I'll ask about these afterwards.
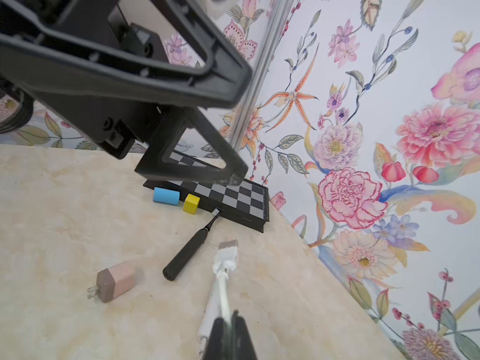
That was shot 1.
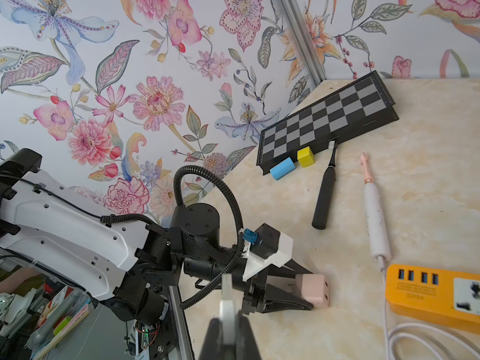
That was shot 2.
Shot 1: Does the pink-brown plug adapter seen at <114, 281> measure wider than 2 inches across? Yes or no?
No
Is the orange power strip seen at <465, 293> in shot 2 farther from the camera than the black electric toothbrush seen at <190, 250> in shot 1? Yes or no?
No
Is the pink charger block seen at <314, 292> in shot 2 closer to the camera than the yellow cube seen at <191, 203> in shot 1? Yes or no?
Yes
